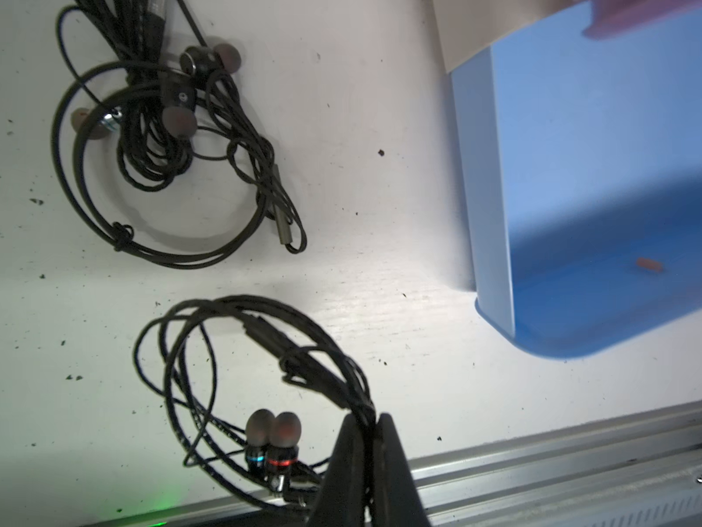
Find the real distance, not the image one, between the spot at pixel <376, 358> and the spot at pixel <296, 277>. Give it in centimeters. 7.2 cm.
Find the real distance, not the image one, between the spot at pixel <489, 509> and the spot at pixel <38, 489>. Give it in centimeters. 31.2 cm.
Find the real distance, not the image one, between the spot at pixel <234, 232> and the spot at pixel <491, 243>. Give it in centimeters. 13.0 cm.
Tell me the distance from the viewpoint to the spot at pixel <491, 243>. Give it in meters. 0.137 m.
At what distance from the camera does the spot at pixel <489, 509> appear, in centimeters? 24.5 cm.
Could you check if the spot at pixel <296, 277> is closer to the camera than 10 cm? No.
